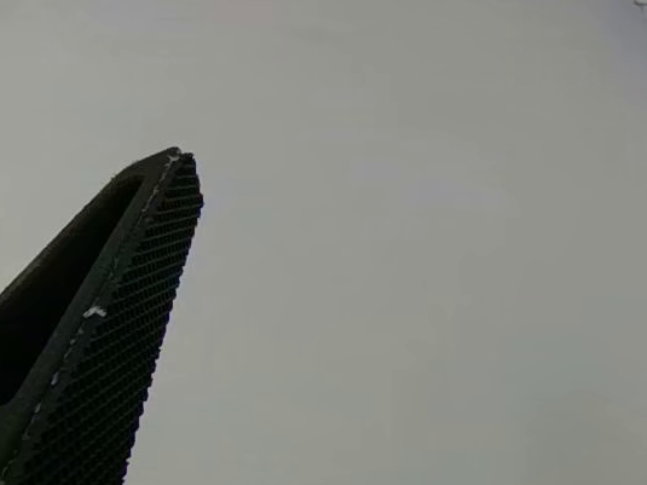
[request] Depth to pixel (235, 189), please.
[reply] 33.0 cm.
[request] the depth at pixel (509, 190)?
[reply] Close to 33.3 cm.
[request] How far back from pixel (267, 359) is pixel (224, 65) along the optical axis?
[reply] by 13.6 cm
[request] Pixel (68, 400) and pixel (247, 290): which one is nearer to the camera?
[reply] Pixel (68, 400) is the nearer one.
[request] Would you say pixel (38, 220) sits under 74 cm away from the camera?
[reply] yes
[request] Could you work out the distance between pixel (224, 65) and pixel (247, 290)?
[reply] Roughly 15.6 cm.
